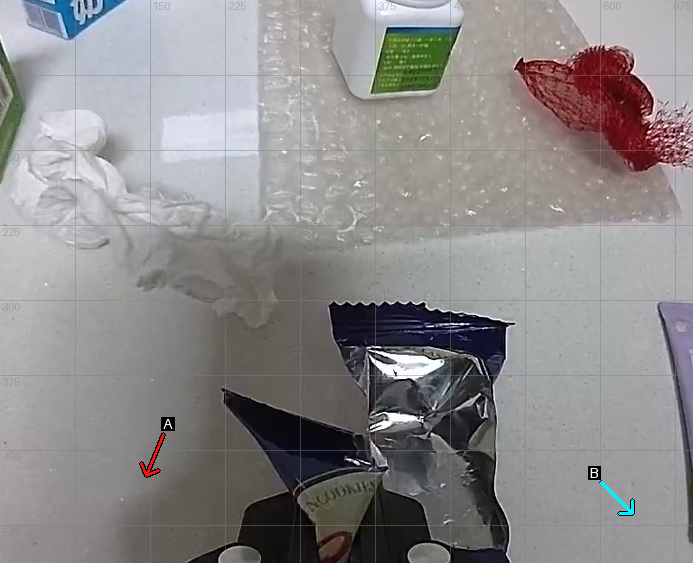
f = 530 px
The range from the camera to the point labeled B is 158 mm.
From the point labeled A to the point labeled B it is 167 mm.
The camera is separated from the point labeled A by 146 mm.
